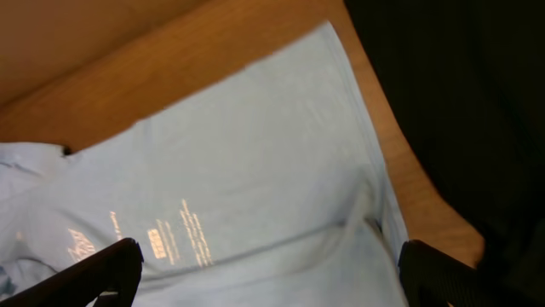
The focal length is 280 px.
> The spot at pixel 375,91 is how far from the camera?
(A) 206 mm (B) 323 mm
(B)
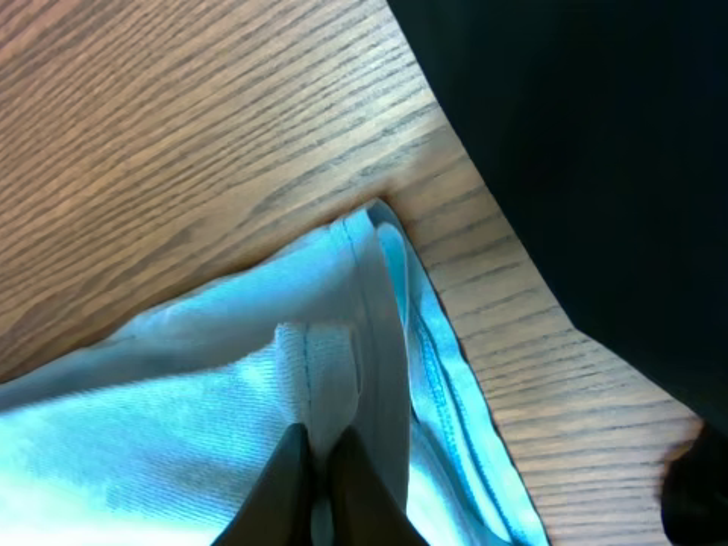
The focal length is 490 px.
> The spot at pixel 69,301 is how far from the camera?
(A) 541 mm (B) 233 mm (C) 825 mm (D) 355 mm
(B)
